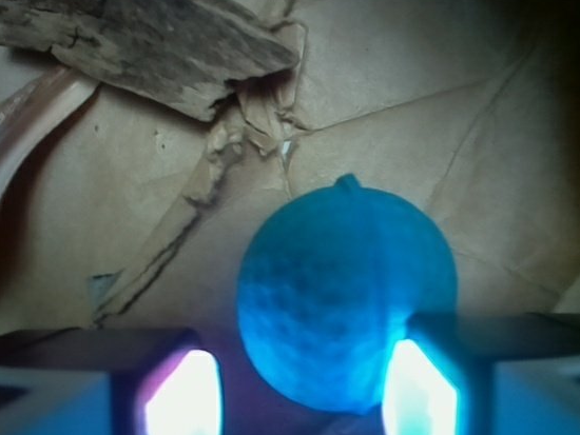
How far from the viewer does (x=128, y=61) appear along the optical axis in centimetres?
6.3

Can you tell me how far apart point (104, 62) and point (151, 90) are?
1.0 centimetres

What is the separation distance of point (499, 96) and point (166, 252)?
8.2cm

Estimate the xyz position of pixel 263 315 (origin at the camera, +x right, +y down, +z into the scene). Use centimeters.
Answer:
(-0.5, 2.0, 7.0)

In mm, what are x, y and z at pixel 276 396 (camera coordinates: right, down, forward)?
(-3, 40, 76)

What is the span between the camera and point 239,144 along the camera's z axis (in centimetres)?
7.2

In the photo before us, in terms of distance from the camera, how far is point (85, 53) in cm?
6.3

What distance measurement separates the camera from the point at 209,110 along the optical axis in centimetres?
6.7

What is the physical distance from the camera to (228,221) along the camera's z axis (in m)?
0.077

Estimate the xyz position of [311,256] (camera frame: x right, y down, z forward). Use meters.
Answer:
(0.004, 0.008, 0.068)

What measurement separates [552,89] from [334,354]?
76 millimetres

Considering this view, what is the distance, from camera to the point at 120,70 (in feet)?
0.210

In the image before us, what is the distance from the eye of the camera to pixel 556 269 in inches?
3.04

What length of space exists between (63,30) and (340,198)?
0.062 m

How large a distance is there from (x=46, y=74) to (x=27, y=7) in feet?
0.043

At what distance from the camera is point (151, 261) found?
7.6 cm

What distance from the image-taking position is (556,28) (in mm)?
74

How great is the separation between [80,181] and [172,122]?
0.97 inches
